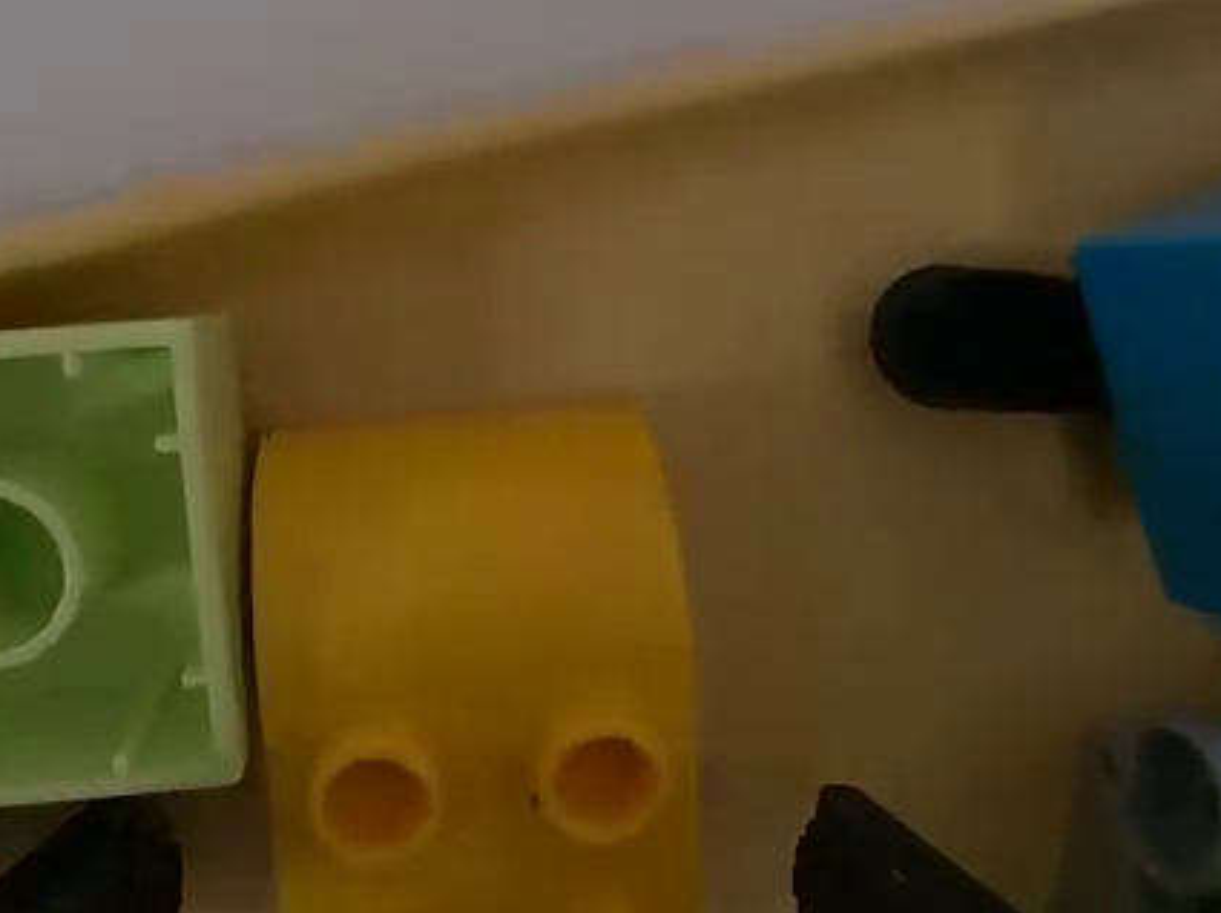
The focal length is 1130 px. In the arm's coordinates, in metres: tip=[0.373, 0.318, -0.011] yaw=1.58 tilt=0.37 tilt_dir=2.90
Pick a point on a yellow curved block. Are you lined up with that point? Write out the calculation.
Yellow curved block: at (475, 696)
Where the gripper would land: (481, 851)
Gap right in the image: about -0.001 m
Gap up in the image: about 0.017 m
Image right, in the arm's axes = (cos(yaw), sin(yaw)) = (cos(1.58), sin(1.58)) = (-0.009, 1.000)
Image up, in the arm's axes = (-sin(yaw), cos(yaw)) = (-1.000, -0.009)
Move = gap right * image right + gap up * image up = -0.001 * (-0.009, 1.000) + 0.017 * (-1.000, -0.009) = (-0.017, -0.001) m
Target = tip + move = (0.373, 0.318) + (-0.017, -0.001) = (0.356, 0.317) m
Length of the move = sqrt((-0.017)^2 + (-0.001)^2) = 0.017 m
Lined up (within 0.02 m)? 0.017 < 0.02, so yes
